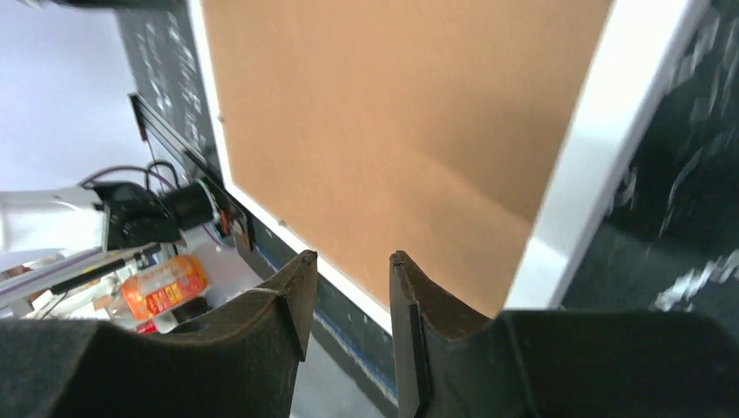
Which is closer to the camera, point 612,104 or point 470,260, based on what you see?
point 612,104

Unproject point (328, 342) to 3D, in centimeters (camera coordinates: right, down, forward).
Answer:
(-4.7, 14.9, 43.3)

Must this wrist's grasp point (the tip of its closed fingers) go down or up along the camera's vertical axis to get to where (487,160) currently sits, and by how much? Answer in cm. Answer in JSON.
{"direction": "up", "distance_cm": 4.1}

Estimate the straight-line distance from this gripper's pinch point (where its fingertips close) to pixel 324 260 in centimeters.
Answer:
17.0

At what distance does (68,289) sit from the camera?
82.9 centimetres

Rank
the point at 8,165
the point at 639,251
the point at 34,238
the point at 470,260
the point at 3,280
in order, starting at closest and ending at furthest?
the point at 639,251 < the point at 470,260 < the point at 34,238 < the point at 8,165 < the point at 3,280

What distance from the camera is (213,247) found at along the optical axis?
26.50 inches

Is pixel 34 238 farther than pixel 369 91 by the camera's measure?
Yes

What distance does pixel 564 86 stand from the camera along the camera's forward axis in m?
0.13

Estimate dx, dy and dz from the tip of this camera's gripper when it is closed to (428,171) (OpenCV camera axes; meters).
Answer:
(0.038, -0.039, 0.046)

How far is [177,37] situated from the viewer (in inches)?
16.82

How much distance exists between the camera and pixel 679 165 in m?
0.13

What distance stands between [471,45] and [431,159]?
57 mm

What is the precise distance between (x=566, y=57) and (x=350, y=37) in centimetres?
11.2

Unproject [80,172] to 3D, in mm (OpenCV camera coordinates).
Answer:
(-528, -73, 681)

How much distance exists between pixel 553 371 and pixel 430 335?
36 mm

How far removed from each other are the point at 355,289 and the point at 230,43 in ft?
0.71

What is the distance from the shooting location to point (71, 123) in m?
0.63

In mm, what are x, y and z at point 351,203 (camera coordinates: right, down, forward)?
(-13, -6, 256)

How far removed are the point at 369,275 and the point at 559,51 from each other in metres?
0.19

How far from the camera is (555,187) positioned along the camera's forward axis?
15.0cm

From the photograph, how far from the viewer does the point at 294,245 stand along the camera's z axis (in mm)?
347

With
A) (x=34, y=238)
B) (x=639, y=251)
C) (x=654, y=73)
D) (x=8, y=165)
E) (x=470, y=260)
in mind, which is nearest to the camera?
(x=654, y=73)

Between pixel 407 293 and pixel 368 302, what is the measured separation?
19.3 centimetres

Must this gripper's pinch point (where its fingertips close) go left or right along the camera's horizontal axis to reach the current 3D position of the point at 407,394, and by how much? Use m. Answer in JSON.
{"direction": "right", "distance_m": 0.017}

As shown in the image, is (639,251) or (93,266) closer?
(639,251)

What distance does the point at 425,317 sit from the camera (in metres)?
0.08
